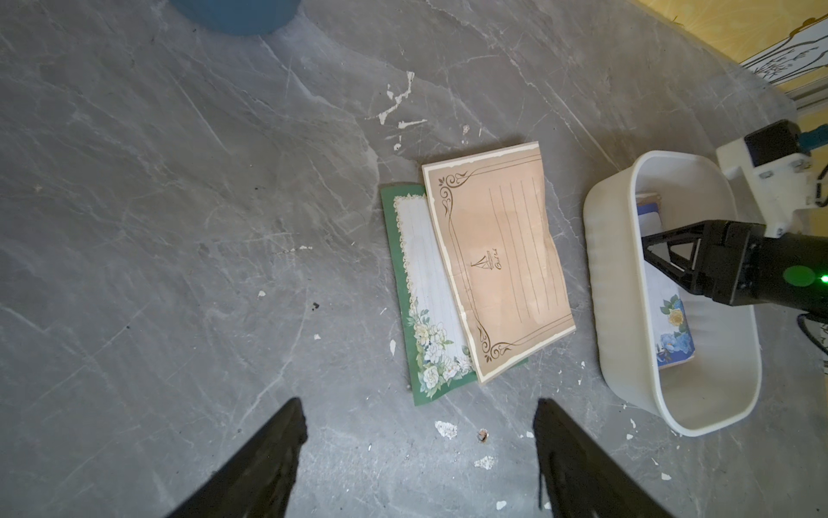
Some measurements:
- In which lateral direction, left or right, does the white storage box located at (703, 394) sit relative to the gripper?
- Right.
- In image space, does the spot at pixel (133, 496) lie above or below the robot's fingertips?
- Below.
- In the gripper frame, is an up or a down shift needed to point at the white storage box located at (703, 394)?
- Down.
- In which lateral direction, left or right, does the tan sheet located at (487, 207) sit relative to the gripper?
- Right.
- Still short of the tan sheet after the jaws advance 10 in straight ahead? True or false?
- False.
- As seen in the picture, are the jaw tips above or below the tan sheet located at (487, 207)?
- Below.
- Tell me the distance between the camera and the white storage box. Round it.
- About 12 in.
